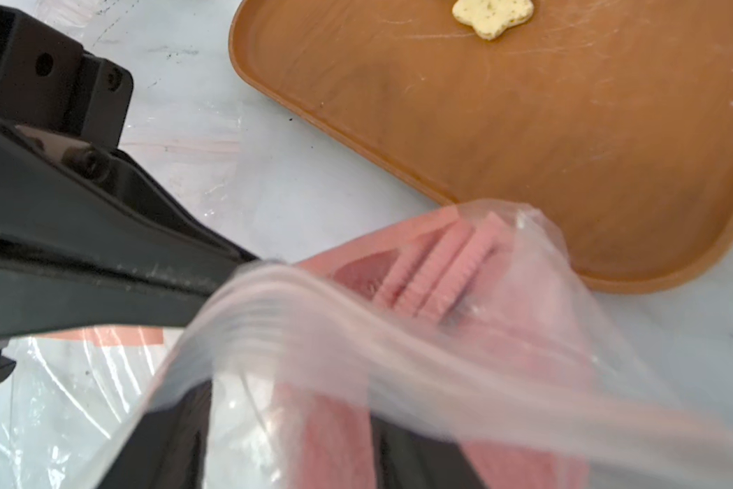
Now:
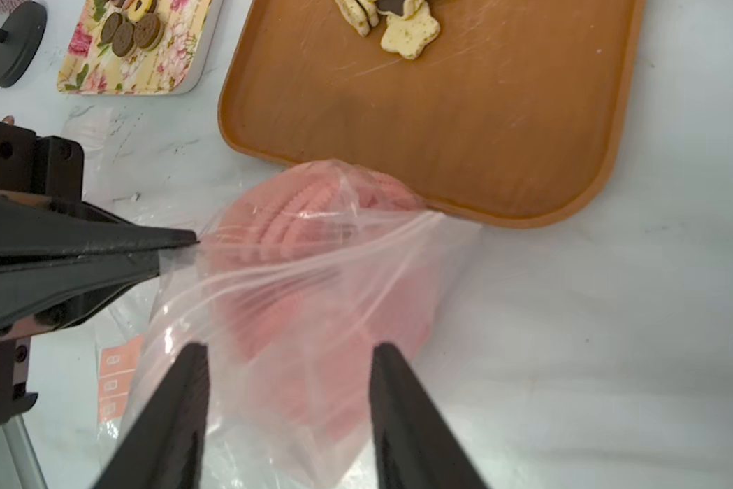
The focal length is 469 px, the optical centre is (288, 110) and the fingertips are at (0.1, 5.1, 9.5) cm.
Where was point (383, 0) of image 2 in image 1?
out of view
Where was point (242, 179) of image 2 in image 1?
[243, 114]
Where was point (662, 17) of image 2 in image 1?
out of view
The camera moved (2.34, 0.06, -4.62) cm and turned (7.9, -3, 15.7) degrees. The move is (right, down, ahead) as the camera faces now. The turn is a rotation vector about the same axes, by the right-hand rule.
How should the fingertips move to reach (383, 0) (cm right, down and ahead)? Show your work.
In image 1: out of view, so can't triangulate
Depth ≈ 25.0 cm
Right of the camera ≈ 5.1 cm
Down from the camera ≈ -5.4 cm
From the fingertips = (right, down, depth) - fingertips = (5.1, -5.4, 25.0) - (0.1, 5.1, 9.5) = (5.0, -10.5, 15.5) cm
If I closed now, would that point be between the fingertips? no
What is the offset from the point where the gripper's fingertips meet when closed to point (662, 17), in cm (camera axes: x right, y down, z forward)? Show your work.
In image 1: out of view, so can't triangulate
Depth ≈ 18.8 cm
Right of the camera ≈ 15.0 cm
Down from the camera ≈ -3.4 cm
From the fingertips = (right, down, depth) - fingertips = (15.0, -3.4, 18.8) - (0.1, 5.1, 9.5) = (14.9, -8.5, 9.3) cm
If I closed now, would that point be between the fingertips? no
